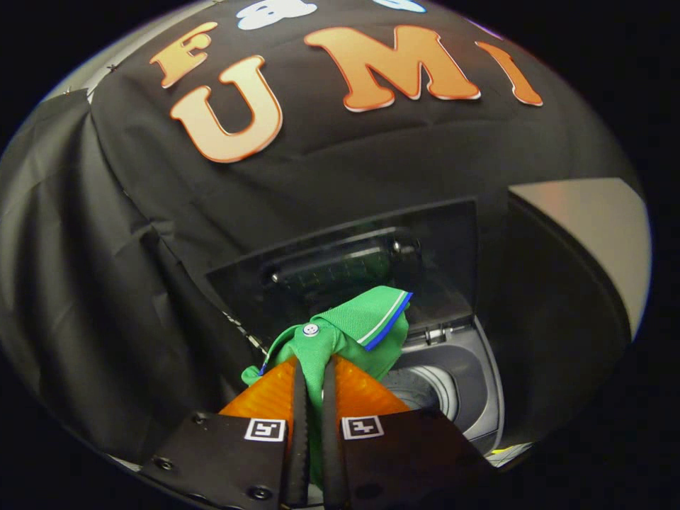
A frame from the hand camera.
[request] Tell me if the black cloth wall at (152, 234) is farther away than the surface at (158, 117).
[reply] Yes.
